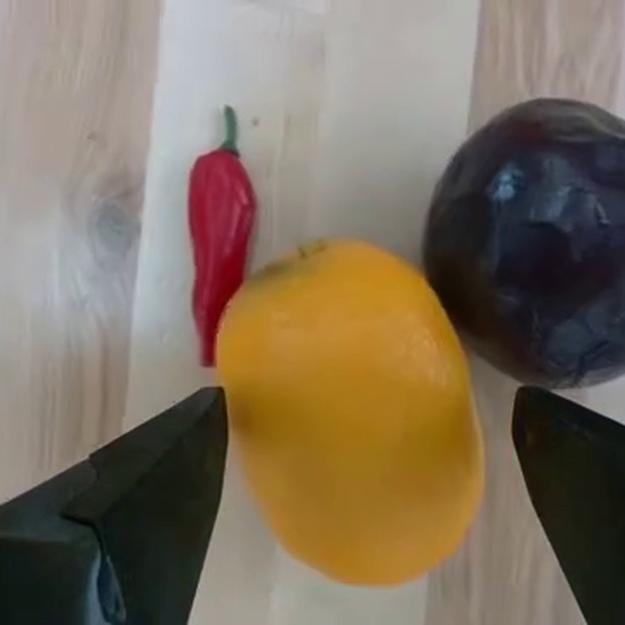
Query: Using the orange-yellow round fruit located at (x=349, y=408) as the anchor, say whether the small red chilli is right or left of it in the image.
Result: Left.
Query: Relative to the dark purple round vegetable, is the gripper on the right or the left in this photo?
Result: Left.
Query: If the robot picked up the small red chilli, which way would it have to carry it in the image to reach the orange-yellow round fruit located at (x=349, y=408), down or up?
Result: Down.
